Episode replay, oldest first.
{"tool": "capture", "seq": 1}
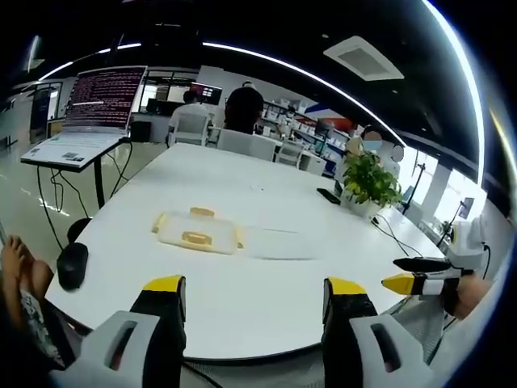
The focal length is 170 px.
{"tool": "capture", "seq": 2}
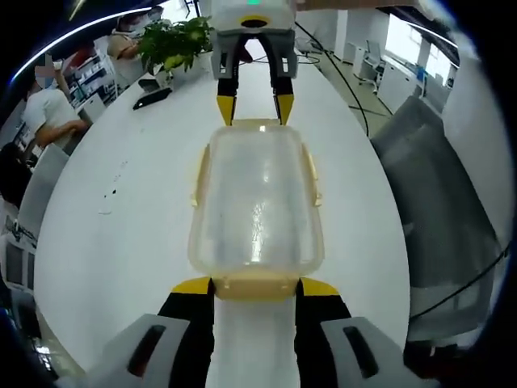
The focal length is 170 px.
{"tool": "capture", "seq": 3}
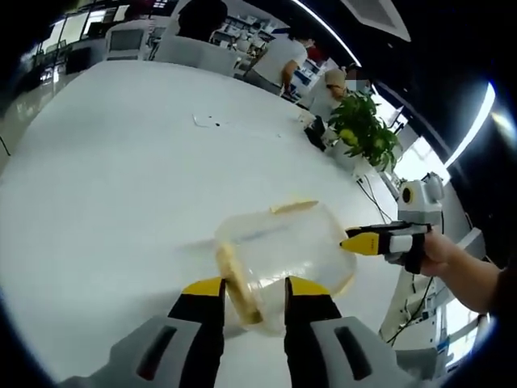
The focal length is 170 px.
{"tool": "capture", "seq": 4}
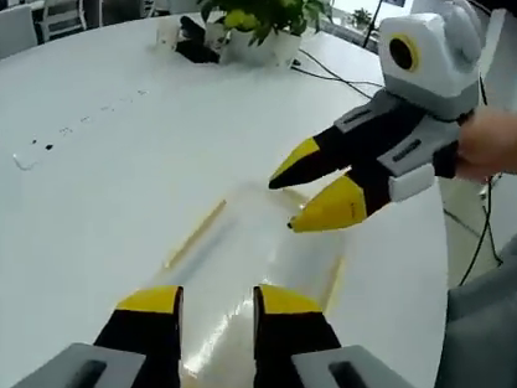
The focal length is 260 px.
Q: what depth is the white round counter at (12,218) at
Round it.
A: It's 19 cm away.
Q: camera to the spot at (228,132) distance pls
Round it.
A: 40 cm or so.
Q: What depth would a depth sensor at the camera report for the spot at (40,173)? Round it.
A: 24 cm, roughly.
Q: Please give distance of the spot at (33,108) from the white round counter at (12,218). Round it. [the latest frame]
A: Looks like 26 cm.
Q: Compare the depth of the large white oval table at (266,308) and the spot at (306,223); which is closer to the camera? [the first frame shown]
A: The large white oval table at (266,308) is in front.
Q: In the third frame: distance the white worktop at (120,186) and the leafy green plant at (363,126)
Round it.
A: 74 cm or so.
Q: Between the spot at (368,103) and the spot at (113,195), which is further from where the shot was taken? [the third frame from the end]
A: Looks like the spot at (368,103).
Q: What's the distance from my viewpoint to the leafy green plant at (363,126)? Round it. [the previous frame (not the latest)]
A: 52 cm or so.
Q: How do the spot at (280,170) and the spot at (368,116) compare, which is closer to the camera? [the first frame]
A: The nearer one is the spot at (280,170).
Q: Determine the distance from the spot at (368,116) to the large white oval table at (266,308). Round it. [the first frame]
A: roughly 722 cm
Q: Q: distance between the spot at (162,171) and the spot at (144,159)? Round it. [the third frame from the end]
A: I get 8 cm.
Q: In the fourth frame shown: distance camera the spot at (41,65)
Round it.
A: It's roughly 43 cm from the lens.
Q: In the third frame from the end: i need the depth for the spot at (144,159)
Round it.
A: 33 cm, roughly.
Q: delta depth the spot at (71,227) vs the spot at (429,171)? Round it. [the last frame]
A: The spot at (71,227) sits 8 cm further back.
